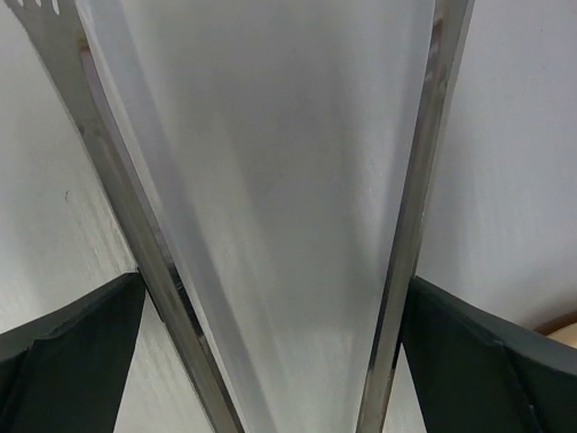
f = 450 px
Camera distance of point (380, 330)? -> Approx. 15.3cm.
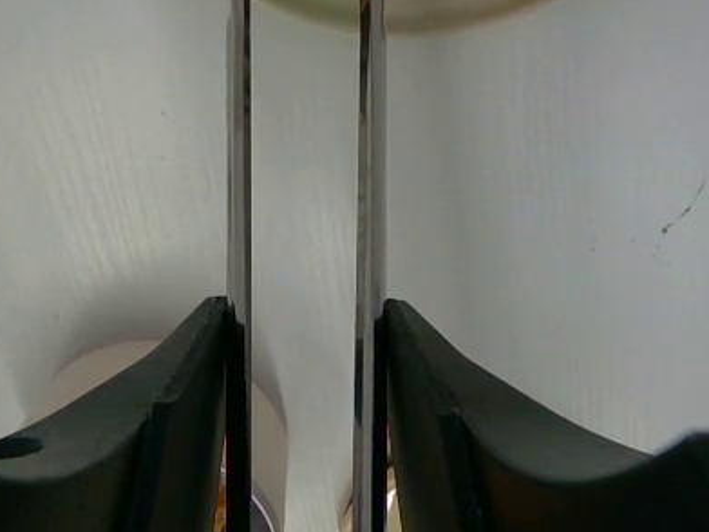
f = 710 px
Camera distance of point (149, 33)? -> Approx. 24.0cm.
